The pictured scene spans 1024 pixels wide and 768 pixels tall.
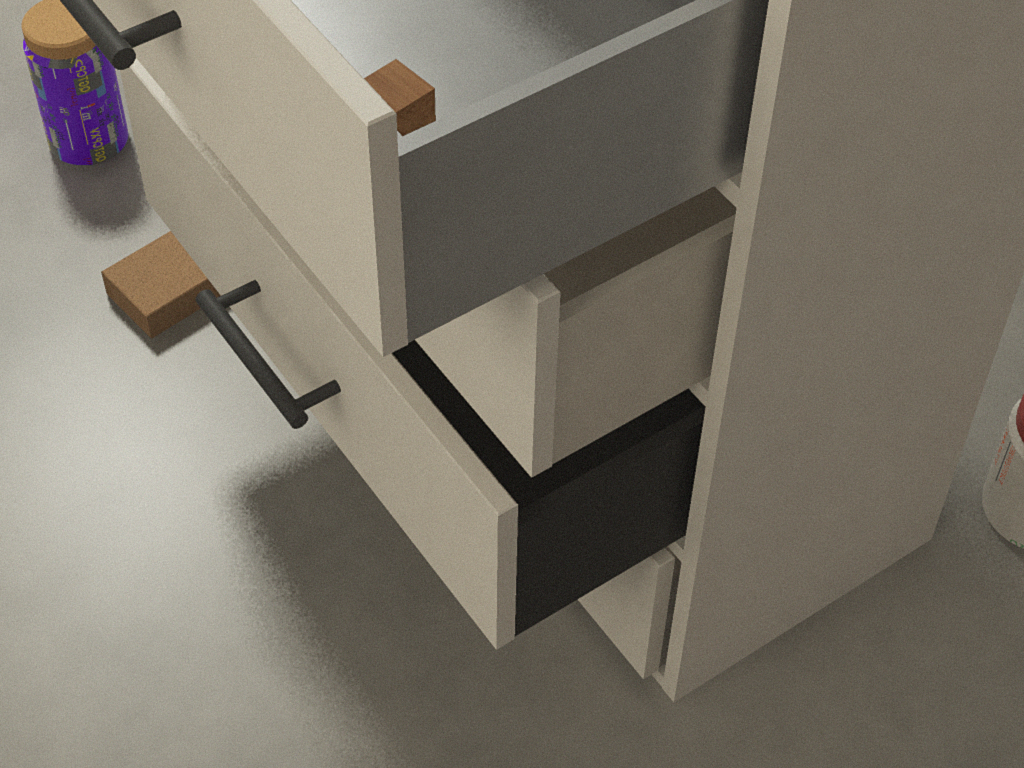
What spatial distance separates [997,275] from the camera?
1.012 meters

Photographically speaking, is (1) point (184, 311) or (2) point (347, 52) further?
(1) point (184, 311)

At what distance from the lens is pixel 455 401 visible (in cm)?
110.6

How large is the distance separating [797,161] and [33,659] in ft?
2.069

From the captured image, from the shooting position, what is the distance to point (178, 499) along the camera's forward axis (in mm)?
1254

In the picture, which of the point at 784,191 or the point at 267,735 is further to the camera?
the point at 267,735

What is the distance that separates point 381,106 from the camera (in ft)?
2.150

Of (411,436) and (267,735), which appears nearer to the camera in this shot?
(411,436)

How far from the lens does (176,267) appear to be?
53.12 inches

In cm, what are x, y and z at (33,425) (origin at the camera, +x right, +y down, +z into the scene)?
(-33.4, 2.9, 129.2)

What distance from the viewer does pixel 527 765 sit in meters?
1.136

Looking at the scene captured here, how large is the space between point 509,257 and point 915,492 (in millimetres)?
492

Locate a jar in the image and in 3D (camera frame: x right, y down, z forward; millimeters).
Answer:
(73,87), at (-327, -221, 1378)

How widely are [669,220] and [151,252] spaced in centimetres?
50.1

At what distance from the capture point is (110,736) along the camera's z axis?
1.144 m

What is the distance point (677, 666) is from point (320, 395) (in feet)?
0.942

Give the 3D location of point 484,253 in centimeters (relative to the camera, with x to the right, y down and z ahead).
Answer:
(-1.1, -5.3, 74.8)

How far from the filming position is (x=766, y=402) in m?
0.949
